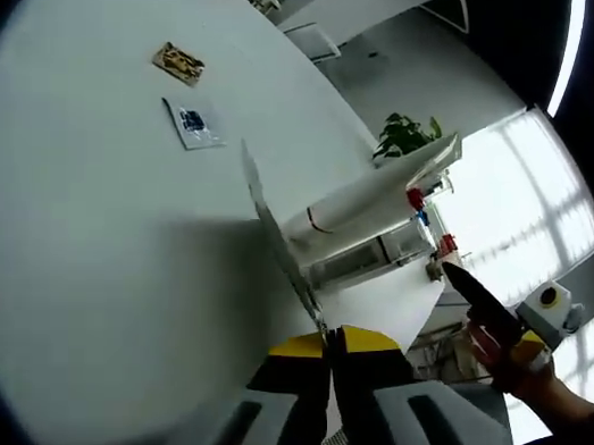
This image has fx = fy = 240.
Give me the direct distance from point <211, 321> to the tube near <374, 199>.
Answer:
around 16.0cm
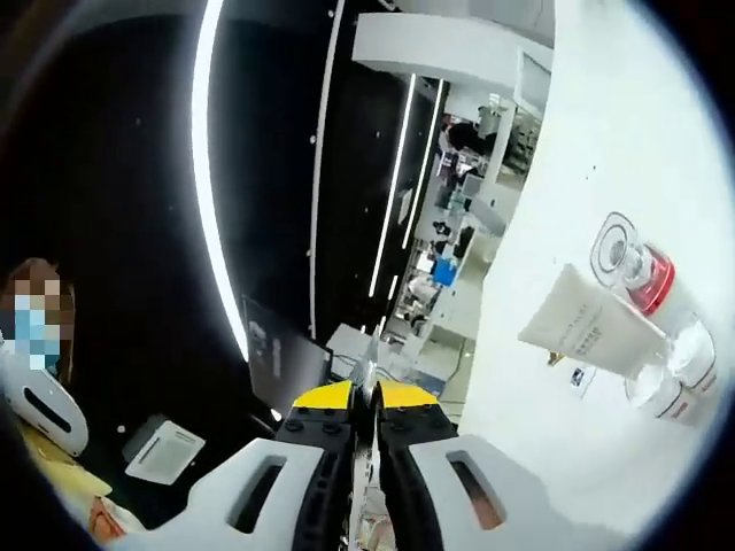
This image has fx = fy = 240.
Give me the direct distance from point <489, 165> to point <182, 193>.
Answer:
around 330.4cm
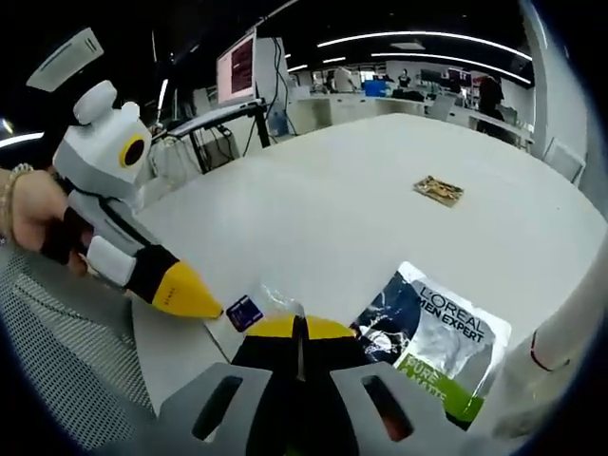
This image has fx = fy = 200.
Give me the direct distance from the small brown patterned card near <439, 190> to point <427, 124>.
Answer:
around 58.8cm
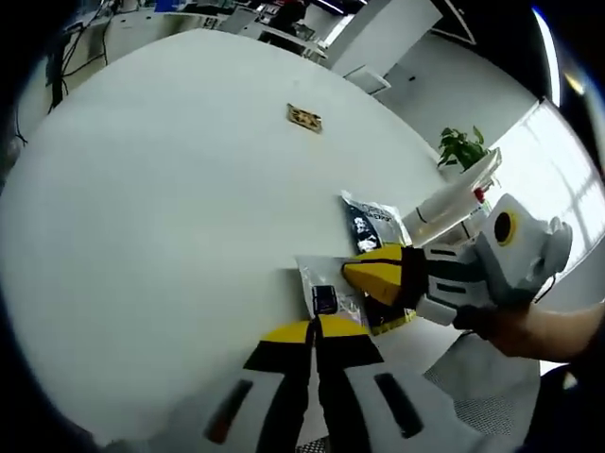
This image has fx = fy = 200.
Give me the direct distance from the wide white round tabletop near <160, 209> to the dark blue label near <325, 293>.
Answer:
around 13.8cm
